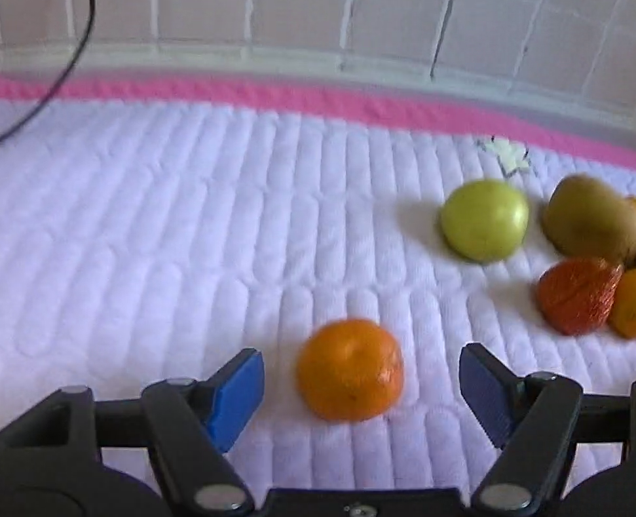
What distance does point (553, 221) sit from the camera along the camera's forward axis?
0.272m

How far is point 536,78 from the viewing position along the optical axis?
37.4 centimetres

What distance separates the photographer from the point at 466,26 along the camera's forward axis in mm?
342

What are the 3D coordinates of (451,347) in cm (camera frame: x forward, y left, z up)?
(21.7, -6.1, -4.1)

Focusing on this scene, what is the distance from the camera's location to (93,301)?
0.637ft

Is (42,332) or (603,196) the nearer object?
(42,332)

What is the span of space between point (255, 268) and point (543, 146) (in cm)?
25.6

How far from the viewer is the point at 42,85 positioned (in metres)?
0.313

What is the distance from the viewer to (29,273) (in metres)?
0.191

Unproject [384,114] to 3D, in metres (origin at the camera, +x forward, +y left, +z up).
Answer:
(0.343, -0.048, 0.104)

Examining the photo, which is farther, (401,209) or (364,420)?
(401,209)

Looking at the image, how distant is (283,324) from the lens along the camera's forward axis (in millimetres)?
214

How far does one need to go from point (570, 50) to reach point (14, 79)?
0.465m

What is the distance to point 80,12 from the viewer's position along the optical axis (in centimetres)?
31.8

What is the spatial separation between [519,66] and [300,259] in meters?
0.272

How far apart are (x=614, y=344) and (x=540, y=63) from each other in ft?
0.841

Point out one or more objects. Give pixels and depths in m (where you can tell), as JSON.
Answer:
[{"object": "small tangerine", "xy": [349, 367], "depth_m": 0.176}, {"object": "lilac quilted mat", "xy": [97, 252], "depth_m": 0.212}, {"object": "black cable", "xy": [87, 6]}]

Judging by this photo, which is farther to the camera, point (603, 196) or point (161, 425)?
point (603, 196)
